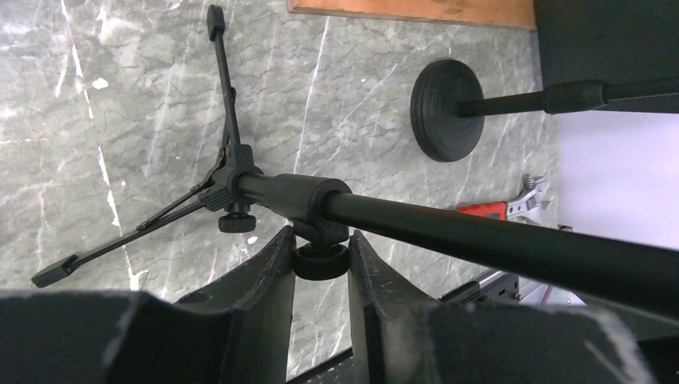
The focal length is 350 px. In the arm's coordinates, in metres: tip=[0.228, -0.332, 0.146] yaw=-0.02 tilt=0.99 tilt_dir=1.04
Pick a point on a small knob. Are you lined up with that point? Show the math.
Small knob: pixel (236, 223)
Spot straight below the gripper: (255, 215)
Error right in the image ≈ -0.012 m
Error up in the image ≈ -0.004 m
Image right, in the arm's axes = (cos(yaw), sin(yaw)) = (cos(-0.02), sin(-0.02)) = (1.000, -0.020)
Image up, in the arm's axes = (-sin(yaw), cos(yaw)) = (0.020, 1.000)
Move = error right * image right + error up * image up = -0.012 * (1.000, -0.020) + (-0.004) * (0.020, 1.000) = (-0.012, -0.004) m
New position = tip + move = (0.228, -0.332) + (-0.012, -0.004) = (0.216, -0.336) m
Length of the move = sqrt((-0.012)^2 + (-0.004)^2) = 0.013 m
Lined up (within 0.02 m)? 0.013 < 0.02, so yes
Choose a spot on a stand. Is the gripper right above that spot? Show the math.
Stand: pixel (448, 106)
Spot straight below the gripper: (255, 215)
Error right in the image ≈ 0.222 m
Error up in the image ≈ 0.095 m
Image right, in the arm's axes = (cos(yaw), sin(yaw)) = (cos(-0.02), sin(-0.02)) = (1.000, -0.020)
Image up, in the arm's axes = (-sin(yaw), cos(yaw)) = (0.020, 1.000)
Move = error right * image right + error up * image up = 0.222 * (1.000, -0.020) + 0.095 * (0.020, 1.000) = (0.224, 0.091) m
New position = tip + move = (0.228, -0.332) + (0.224, 0.091) = (0.452, -0.241) m
Length of the move = sqrt(0.224^2 + 0.091^2) = 0.242 m
Lined up (within 0.02 m)? 0.242 >= 0.02, so no
